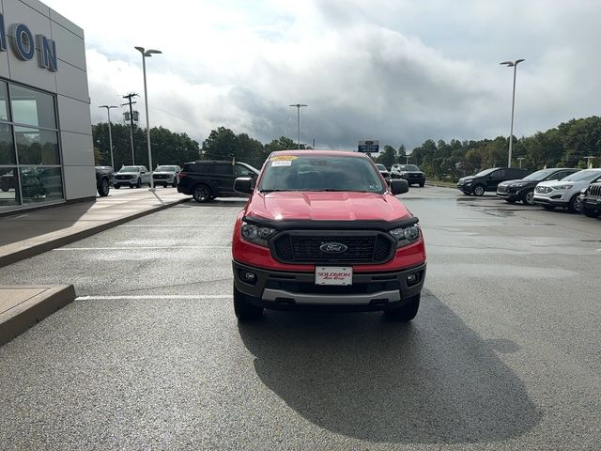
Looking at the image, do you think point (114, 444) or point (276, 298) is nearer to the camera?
point (114, 444)

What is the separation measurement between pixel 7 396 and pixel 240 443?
1.84 m

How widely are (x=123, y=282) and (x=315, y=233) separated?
12.1 ft

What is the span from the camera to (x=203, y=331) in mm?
4410

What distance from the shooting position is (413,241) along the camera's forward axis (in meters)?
4.14

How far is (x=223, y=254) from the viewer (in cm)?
826

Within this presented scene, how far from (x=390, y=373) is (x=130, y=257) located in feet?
19.1

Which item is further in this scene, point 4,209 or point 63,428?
point 4,209

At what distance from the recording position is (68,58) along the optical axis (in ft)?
53.6

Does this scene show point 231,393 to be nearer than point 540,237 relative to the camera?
Yes

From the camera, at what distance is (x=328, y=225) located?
12.7 ft

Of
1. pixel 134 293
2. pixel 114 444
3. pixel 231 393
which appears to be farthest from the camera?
pixel 134 293

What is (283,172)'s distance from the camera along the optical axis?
5.48 metres

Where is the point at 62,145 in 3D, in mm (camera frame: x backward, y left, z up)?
(-15781, 8504, 2868)

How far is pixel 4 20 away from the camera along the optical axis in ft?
40.9

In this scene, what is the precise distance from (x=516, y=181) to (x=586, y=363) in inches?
705

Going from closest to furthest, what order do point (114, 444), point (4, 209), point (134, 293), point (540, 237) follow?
point (114, 444) < point (134, 293) < point (540, 237) < point (4, 209)

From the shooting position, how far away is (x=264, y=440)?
2.69 meters

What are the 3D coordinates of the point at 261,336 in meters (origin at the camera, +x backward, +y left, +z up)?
(-4.29, 0.38, -1.08)

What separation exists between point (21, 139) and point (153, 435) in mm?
13958

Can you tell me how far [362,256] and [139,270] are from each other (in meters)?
4.44

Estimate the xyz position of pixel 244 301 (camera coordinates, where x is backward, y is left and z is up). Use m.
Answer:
(-4.38, 0.55, -0.75)

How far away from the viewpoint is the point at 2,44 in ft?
40.4
